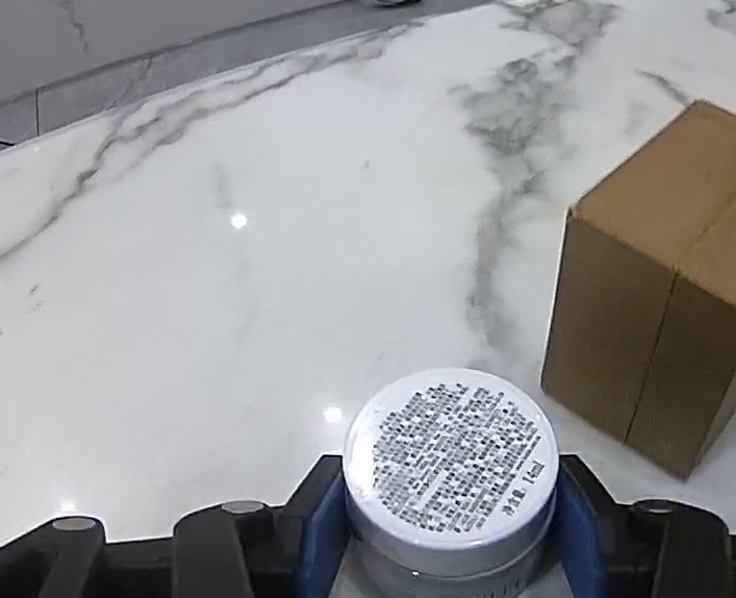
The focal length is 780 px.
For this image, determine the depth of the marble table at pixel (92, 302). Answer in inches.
8.5 inches
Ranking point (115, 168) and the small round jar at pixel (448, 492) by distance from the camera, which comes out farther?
Point (115, 168)
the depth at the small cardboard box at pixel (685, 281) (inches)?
5.1 inches
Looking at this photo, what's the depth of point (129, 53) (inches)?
44.7 inches
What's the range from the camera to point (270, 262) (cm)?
22.2 centimeters
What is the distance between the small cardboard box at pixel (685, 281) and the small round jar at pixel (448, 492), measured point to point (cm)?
5.6 centimeters
